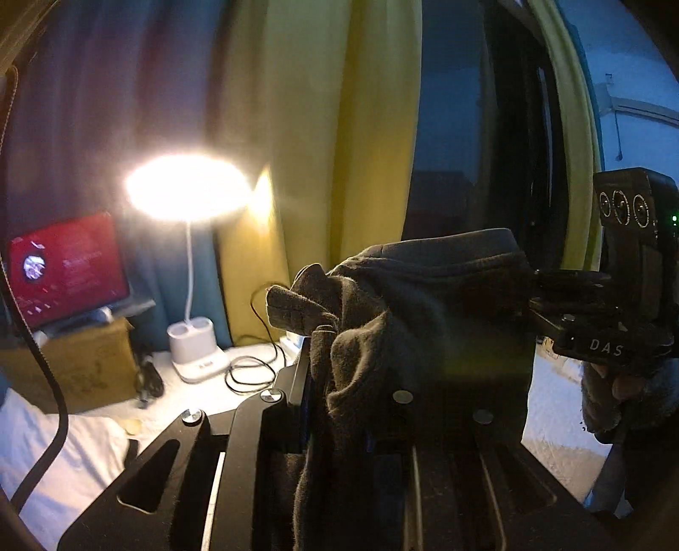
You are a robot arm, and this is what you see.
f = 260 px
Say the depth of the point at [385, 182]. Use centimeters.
46.0 centimeters or so.
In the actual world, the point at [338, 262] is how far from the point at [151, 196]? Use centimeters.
37.9 centimeters
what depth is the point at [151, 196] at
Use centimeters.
Around 25.9 centimeters.
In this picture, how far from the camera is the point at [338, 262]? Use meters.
0.543 meters from the camera.
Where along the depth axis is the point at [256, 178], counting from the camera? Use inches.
14.1 inches.
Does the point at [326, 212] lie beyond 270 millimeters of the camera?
Yes.
